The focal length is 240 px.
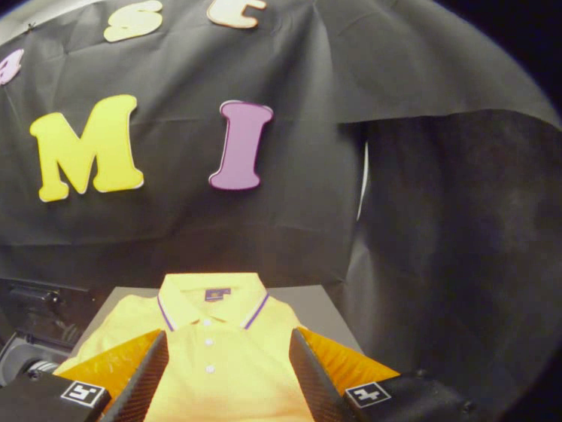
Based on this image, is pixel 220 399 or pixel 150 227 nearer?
pixel 220 399

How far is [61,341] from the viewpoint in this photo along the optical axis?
0.974ft

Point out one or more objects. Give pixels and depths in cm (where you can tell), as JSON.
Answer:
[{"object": "yellow polo shirt", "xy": [217, 371], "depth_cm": 18.0}, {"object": "washing machine", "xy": [21, 359]}]

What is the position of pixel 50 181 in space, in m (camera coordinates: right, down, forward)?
(-0.660, -0.133, 0.463)

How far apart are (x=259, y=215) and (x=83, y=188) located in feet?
1.759

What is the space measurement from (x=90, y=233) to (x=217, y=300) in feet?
1.825

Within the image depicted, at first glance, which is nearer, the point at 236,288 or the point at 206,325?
the point at 206,325

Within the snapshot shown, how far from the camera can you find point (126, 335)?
0.213 metres

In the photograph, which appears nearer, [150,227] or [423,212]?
[423,212]

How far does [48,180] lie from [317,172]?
0.800m

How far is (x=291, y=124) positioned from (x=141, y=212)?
1.696 feet

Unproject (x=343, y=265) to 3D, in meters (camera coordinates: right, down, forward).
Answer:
(0.195, 0.183, 0.704)

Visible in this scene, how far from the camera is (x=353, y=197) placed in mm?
667

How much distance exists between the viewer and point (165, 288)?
0.311 meters

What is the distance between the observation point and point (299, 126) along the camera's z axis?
657 millimetres

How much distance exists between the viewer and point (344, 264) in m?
0.703

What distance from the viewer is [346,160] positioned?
64.8cm

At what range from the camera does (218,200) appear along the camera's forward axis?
2.236ft
